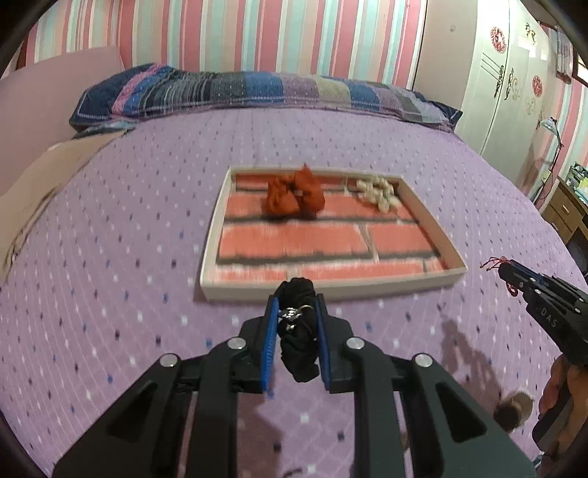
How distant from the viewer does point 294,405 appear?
15.6 centimetres

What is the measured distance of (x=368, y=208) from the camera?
37.3cm

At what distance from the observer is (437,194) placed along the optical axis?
456 mm

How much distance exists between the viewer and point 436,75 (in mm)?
1082

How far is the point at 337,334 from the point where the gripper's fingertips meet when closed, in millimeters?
50

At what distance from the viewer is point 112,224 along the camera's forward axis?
0.941ft

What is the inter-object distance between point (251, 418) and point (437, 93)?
75.28 inches

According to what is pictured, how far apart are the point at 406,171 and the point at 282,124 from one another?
1.387ft

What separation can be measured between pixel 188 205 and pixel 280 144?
309 millimetres

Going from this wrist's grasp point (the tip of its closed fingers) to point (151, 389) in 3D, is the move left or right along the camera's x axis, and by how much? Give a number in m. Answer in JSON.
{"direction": "left", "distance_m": 0.044}

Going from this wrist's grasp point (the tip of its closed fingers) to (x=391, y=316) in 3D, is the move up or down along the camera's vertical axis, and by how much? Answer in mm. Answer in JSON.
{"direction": "down", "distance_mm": 50}

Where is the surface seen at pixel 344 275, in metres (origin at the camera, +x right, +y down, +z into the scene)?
(0.061, 0.042, 0.267)

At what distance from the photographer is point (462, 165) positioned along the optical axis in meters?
0.67

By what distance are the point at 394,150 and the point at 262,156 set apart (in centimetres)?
42.1

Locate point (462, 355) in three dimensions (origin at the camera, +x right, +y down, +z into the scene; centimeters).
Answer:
(20.0, 13.5, 18.7)

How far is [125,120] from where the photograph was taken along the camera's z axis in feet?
2.37

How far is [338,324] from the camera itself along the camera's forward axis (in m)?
0.09

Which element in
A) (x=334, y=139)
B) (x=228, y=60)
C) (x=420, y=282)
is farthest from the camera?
(x=228, y=60)

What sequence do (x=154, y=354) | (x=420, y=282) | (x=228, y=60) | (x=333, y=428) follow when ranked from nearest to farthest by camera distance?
(x=333, y=428)
(x=154, y=354)
(x=420, y=282)
(x=228, y=60)

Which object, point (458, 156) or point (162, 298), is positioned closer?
point (162, 298)

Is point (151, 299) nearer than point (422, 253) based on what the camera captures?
Yes

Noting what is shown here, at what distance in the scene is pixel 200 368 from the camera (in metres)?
0.06

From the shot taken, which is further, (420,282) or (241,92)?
(241,92)

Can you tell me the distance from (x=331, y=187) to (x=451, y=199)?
0.32 m

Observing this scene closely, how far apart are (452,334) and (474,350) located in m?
0.04

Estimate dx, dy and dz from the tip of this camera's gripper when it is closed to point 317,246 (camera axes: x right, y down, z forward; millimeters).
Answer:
(31, -28, 167)

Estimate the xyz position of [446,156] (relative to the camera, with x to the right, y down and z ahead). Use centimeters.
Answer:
(59.8, -33.5, 69.8)
